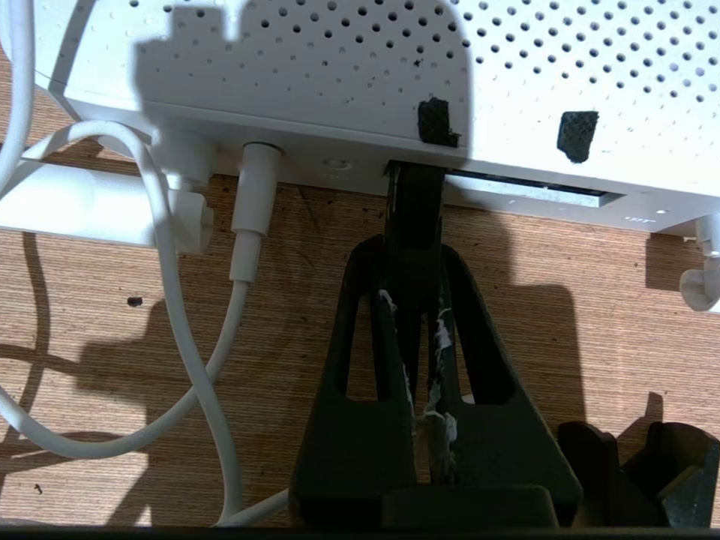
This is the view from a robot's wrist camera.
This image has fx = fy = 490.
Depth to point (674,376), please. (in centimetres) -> 13.7 cm
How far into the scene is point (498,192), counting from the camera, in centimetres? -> 11.8 cm
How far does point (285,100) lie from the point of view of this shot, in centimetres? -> 9.7 cm
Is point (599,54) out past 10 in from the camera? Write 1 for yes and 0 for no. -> 0
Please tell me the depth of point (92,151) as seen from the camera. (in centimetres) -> 12.8 cm
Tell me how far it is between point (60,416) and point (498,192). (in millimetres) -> 123 mm
